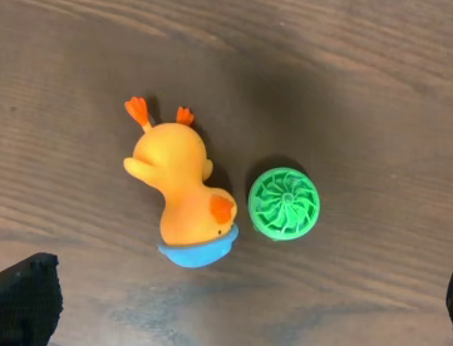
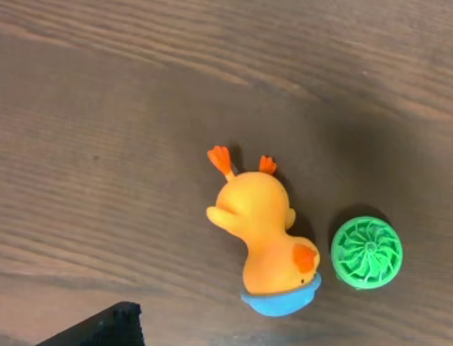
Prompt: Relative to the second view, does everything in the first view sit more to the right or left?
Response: left

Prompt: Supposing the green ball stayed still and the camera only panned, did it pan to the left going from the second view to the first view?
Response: no

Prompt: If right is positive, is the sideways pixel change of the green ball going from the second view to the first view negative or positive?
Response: negative

